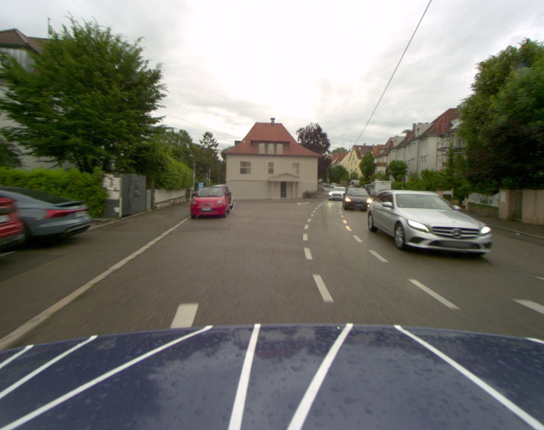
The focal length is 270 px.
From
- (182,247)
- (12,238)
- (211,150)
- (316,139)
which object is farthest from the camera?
(211,150)

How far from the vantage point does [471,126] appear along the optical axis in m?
25.9

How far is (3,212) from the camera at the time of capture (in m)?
4.55

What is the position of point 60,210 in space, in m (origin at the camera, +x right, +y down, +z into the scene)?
(-4.91, -0.11, 6.09)

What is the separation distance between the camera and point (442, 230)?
6.34 m

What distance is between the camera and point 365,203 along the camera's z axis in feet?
57.2

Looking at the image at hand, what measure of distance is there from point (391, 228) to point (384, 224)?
0.60m

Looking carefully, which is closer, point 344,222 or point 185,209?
point 344,222

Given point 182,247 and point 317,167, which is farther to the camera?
point 317,167

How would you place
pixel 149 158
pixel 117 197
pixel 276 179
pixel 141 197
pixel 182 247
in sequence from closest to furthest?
pixel 182 247, pixel 117 197, pixel 141 197, pixel 149 158, pixel 276 179

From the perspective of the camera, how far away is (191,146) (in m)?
44.6

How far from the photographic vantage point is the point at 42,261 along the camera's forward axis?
5.58 meters

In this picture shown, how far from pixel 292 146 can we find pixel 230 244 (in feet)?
126

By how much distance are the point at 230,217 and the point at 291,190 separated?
28.3m

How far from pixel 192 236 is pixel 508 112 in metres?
15.7

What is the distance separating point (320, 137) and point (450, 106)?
22.8 metres

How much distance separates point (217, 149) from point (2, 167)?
217ft

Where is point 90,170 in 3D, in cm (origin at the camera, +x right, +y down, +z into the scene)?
(-838, -203, 1200)

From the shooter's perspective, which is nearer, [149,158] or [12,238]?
[12,238]

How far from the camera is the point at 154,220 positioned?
12.0 m

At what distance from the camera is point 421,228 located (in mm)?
6379

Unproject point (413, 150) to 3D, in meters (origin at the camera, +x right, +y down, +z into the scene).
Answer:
(26.15, -12.13, 51.16)

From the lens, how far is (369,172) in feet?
262
